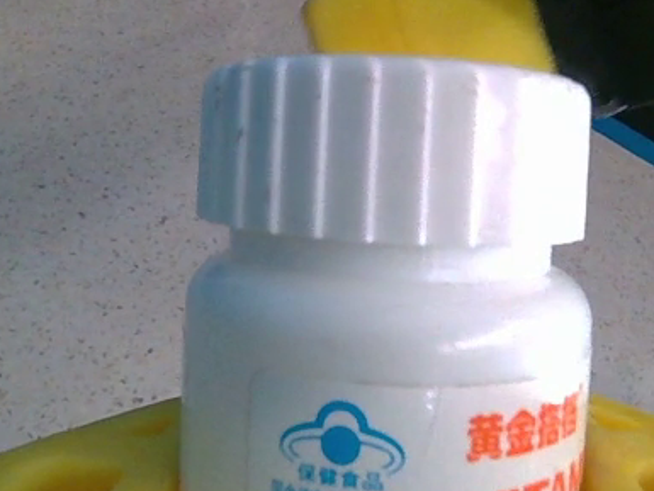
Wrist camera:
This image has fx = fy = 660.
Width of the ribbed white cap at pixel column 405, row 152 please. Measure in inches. I'd estimate 0.6in.
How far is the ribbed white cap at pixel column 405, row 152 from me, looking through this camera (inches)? Around 2.1in.
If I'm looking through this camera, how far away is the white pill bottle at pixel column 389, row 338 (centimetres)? The camera is 5.3cm from the white pill bottle at pixel column 389, row 338.
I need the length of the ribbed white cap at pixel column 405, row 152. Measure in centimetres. That's around 3.7cm.
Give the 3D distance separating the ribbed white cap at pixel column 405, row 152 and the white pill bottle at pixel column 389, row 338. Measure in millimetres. 15mm
